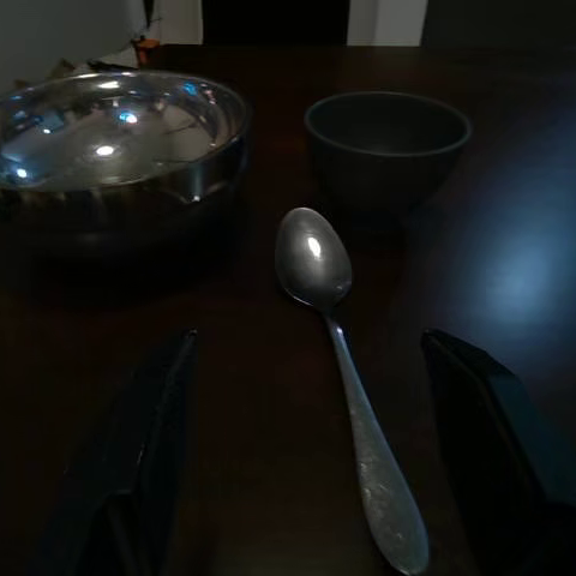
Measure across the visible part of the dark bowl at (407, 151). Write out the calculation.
Actual span: about 8.0 cm
Opposite edges: (314, 168), (465, 142)
Span in the image = sqrt((465 - 314)^2 + (168 - 142)^2) = 153 px
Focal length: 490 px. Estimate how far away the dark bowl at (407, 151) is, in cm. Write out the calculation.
Depth = focal length * actual span / span in the image = 490 * 8.0 / 153 = 25.6 cm
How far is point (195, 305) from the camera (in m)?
0.246
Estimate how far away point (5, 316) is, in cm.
24.2
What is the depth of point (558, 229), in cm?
29.5
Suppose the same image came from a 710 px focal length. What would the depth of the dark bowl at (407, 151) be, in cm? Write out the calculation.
Depth = focal length * actual span / span in the image = 710 * 8.0 / 153 = 37.1 cm
